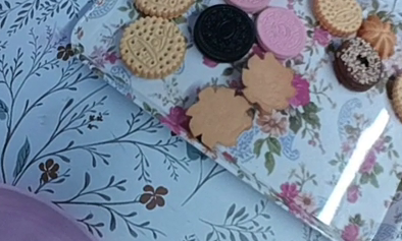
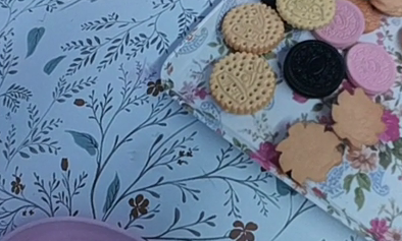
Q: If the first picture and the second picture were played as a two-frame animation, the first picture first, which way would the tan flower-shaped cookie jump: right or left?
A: right
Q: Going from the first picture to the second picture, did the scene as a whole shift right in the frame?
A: yes
